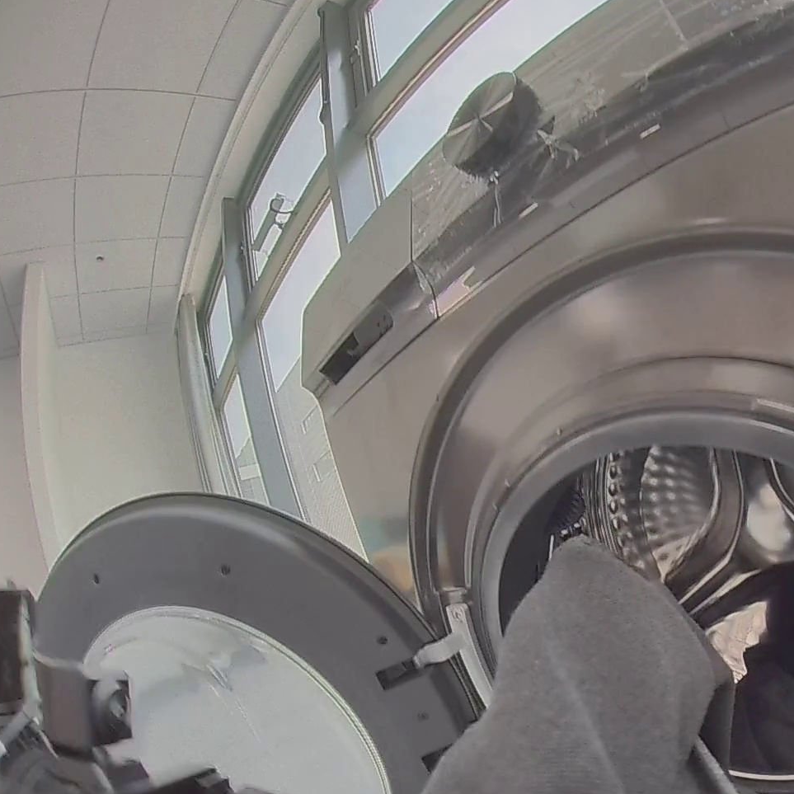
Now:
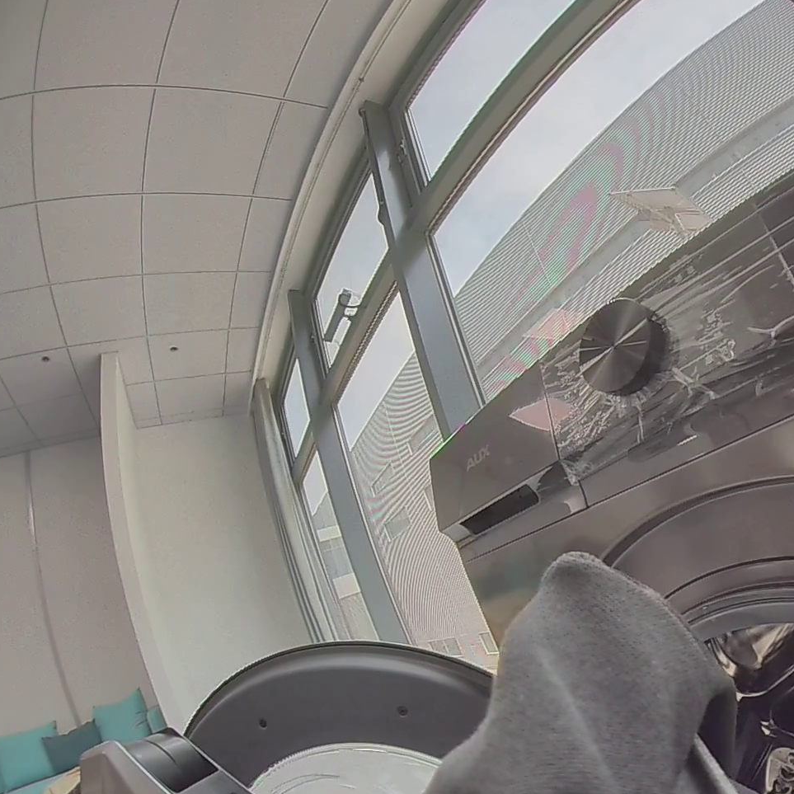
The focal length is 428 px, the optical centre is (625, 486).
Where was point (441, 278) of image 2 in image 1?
[376, 183]
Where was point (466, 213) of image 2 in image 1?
[409, 117]
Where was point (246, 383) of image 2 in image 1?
[172, 298]
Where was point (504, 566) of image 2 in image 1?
[359, 419]
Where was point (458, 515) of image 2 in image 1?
[317, 361]
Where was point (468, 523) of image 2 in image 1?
[327, 370]
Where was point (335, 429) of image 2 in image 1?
[257, 346]
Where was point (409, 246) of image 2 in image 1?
[348, 149]
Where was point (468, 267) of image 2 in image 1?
[406, 172]
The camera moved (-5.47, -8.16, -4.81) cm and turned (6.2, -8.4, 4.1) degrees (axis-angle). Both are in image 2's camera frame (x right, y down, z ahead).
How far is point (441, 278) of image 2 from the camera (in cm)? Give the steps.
In image 1: (376, 183)
Lens distortion: too large to triangulate
Estimated depth ≈ 146.3 cm
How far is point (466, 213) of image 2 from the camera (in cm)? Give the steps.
In image 1: (409, 117)
Lens distortion: too large to triangulate
Estimated depth ≈ 135.2 cm
